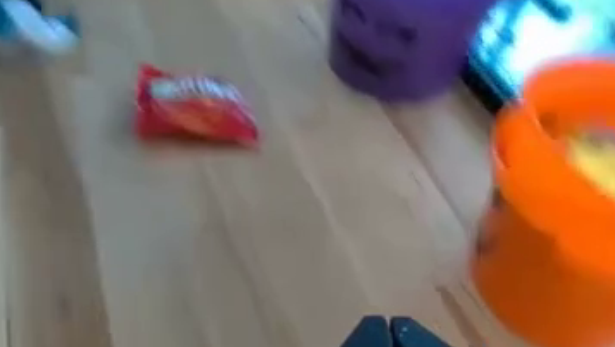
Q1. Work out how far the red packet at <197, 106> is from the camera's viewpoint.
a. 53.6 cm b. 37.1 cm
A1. b. 37.1 cm

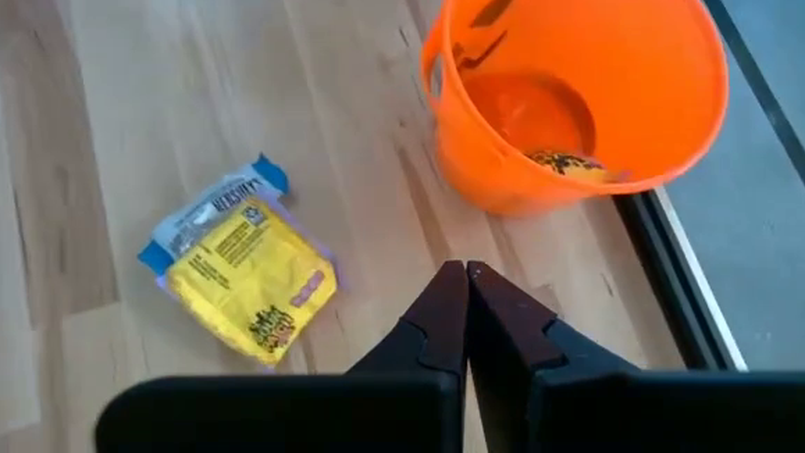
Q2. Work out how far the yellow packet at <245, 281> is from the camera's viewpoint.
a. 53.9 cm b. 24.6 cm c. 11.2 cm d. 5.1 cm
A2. b. 24.6 cm

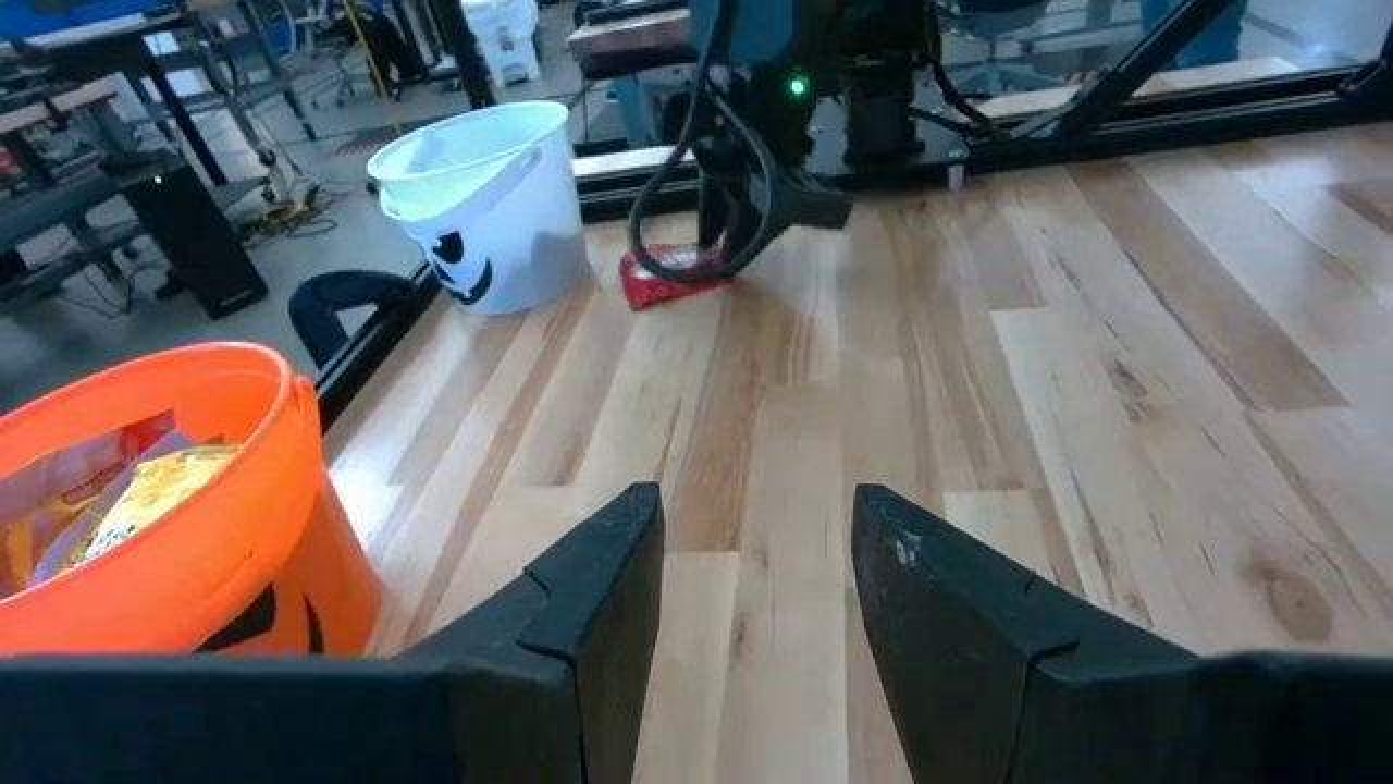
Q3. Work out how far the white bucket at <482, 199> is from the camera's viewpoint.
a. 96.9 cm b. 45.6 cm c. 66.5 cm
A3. b. 45.6 cm

